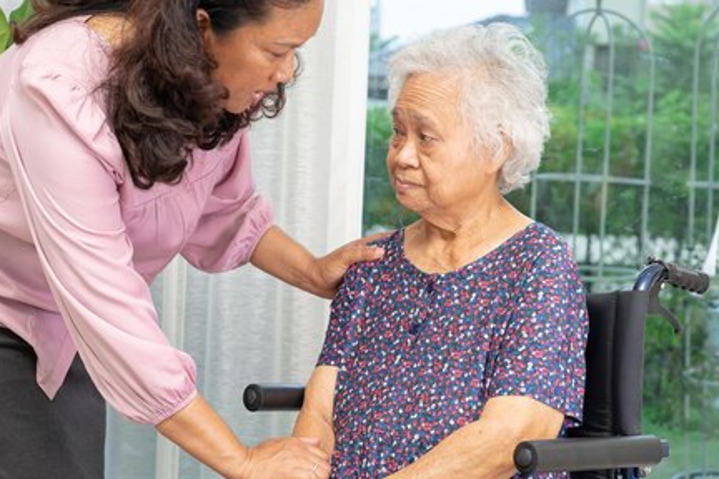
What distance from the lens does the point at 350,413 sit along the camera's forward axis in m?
2.18

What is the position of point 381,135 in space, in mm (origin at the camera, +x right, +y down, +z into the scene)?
(52, -243, 3152)

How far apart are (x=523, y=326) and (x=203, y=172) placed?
555mm

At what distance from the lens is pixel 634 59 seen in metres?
3.15

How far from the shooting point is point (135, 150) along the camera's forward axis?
5.97 feet

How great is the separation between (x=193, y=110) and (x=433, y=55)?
0.49m

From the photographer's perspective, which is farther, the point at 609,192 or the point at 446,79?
the point at 609,192

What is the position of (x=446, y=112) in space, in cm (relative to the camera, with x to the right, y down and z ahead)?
(14, -20, 212)

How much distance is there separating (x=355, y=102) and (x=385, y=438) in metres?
1.06

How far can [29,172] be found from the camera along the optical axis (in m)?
1.79

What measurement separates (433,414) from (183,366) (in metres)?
0.43

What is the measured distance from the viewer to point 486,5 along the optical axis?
124 inches

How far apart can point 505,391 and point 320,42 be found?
118 centimetres

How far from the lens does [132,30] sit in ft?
6.02

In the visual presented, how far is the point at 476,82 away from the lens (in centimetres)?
213

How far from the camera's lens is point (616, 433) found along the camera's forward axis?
210cm

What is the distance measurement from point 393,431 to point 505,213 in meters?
0.40

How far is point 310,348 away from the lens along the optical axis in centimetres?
296

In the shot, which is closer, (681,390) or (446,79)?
(446,79)

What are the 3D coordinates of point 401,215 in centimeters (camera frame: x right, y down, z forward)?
(10, -6, 319)

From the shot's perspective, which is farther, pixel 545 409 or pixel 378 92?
pixel 378 92
